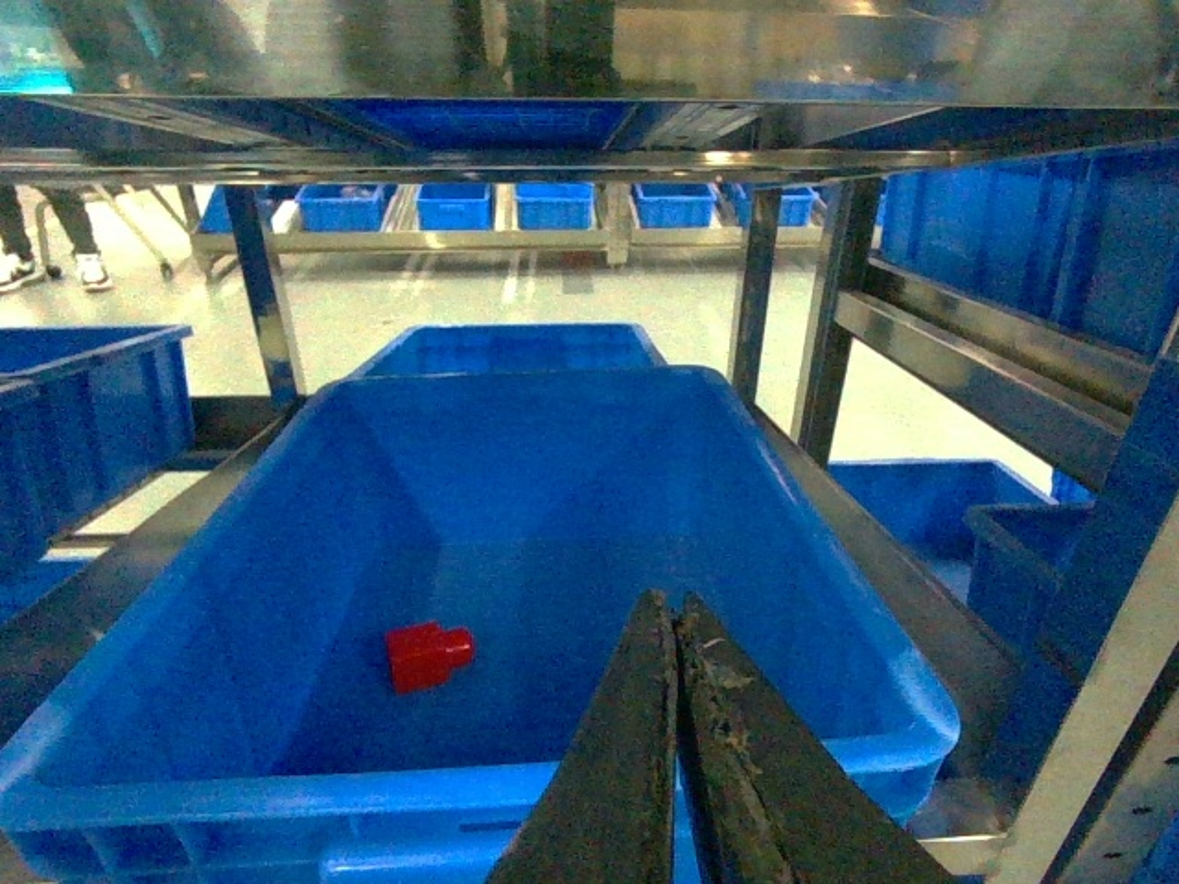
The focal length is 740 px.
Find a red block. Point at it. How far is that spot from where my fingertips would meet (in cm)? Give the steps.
Where the fingertips would meet: pixel (665, 627), depth ≈ 10.1 cm
Red block: pixel (428, 652), depth ≈ 50.7 cm
Forward = object depth − fingertip depth = 50.7 − 10.1 = 40.6 cm
Right of the fingertips ≈ -12.6 cm
Down from the fingertips ≈ 10.9 cm
Total distance = √(forward² + right² + down²) = √(40.6² + (-12.6)² + 10.9²) = 43.9 cm
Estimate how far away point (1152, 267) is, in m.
0.543
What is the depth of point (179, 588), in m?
0.339
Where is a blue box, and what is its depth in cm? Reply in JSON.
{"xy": [463, 794], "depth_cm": 22.8}
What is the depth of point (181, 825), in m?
0.227
